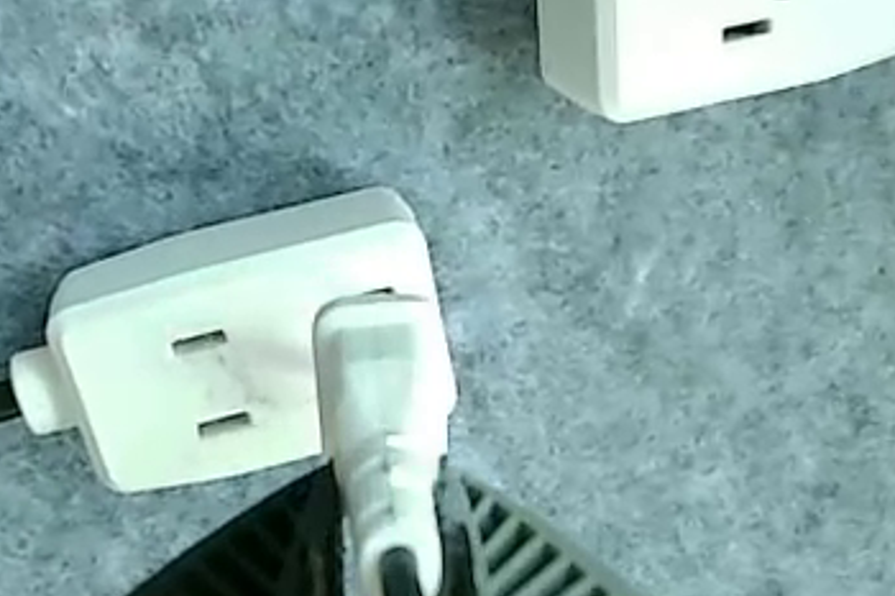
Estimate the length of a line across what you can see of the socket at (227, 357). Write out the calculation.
Physical span ≈ 3.3 cm
Edge pixels: (202, 229), (251, 472)
Apparent span = √((251 - 202)² + (472 - 229)²) = 248 px
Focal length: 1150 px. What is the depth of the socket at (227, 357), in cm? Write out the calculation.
Distance from the camera = focal length × physical span / apparent span = 1150 × 3.3 / 248 = 15.3 cm
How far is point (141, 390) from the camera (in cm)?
14.7
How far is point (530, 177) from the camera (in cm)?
16.9
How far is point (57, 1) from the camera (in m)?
0.144
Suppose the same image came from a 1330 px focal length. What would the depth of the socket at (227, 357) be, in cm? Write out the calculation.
Distance from the camera = focal length × physical span / apparent span = 1330 × 3.3 / 248 = 17.7 cm
